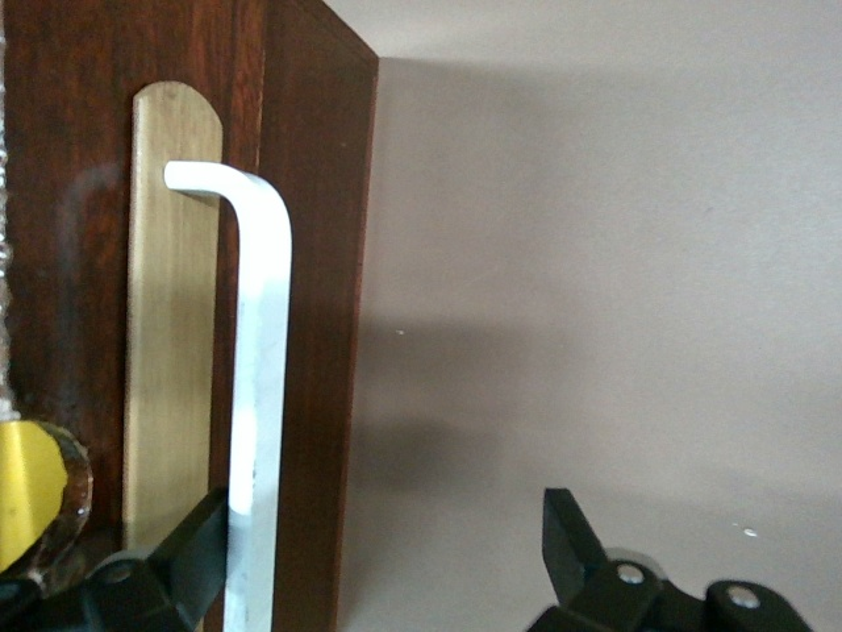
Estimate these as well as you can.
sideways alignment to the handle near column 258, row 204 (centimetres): 3.2 to the left
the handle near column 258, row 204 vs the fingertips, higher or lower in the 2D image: higher
